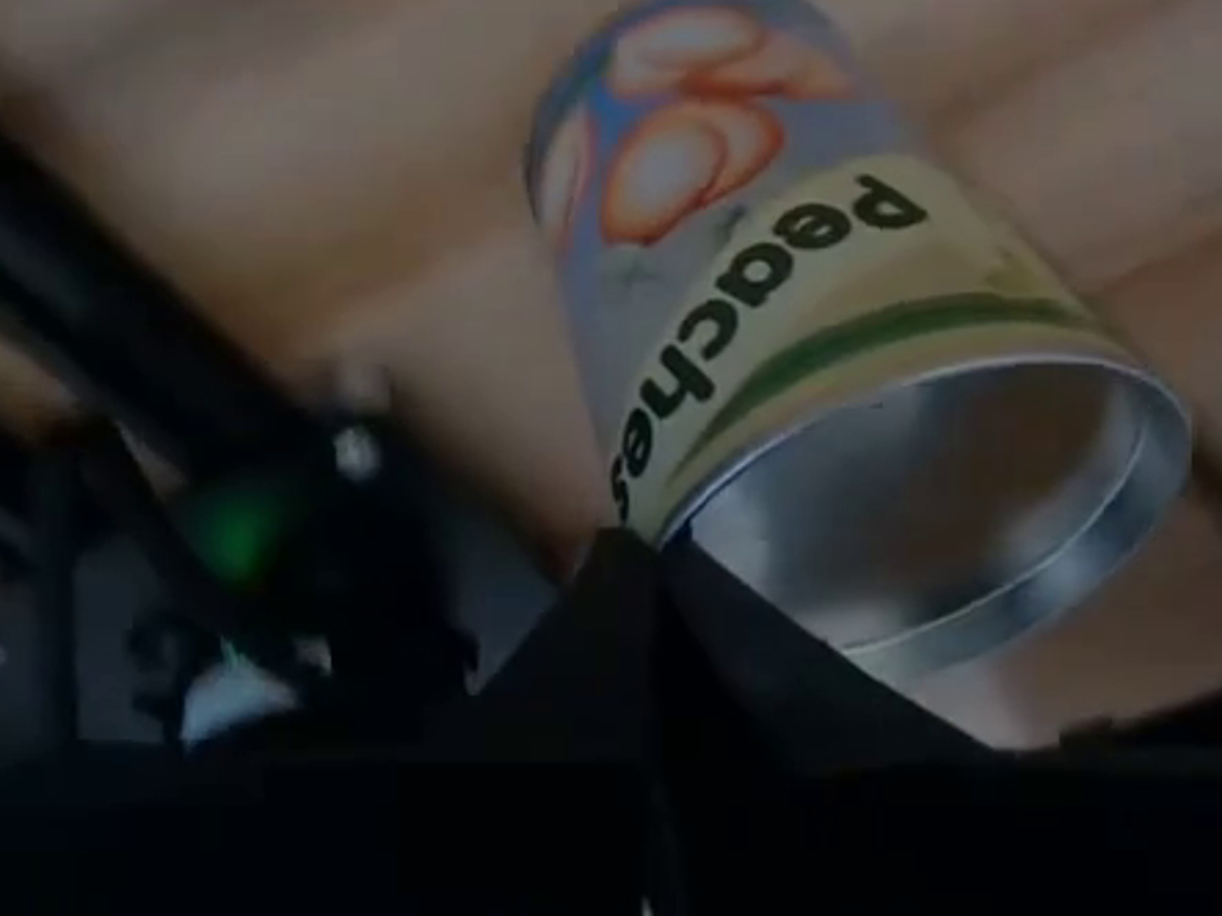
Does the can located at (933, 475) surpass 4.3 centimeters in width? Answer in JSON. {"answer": true}
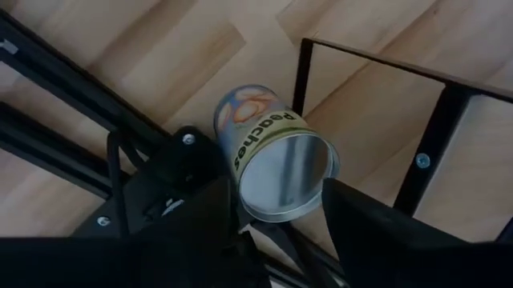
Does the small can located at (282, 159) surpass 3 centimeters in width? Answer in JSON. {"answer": true}
